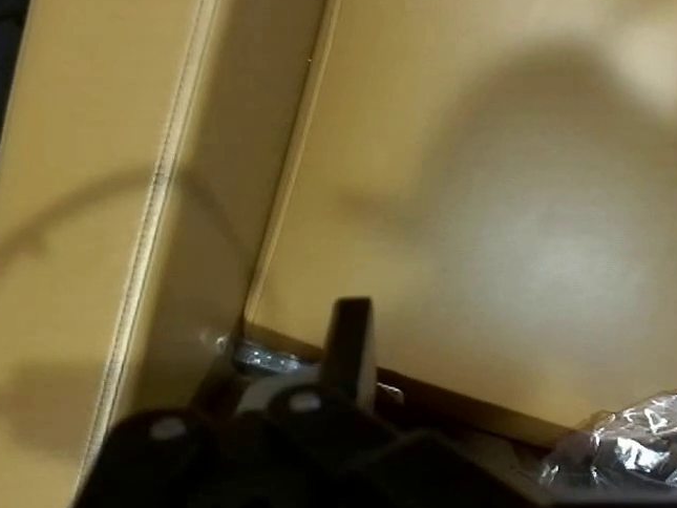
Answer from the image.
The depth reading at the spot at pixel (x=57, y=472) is 0.50 m.
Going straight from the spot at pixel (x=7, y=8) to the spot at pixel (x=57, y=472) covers 0.48 m.
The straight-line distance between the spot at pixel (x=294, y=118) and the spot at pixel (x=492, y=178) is 0.18 m.
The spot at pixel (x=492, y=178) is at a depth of 0.66 m.
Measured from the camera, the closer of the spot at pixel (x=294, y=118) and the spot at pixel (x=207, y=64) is the spot at pixel (x=207, y=64).
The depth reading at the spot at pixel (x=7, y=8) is 0.78 m.
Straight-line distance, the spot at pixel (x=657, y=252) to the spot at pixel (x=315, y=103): 0.33 m.
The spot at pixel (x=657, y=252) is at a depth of 0.64 m.
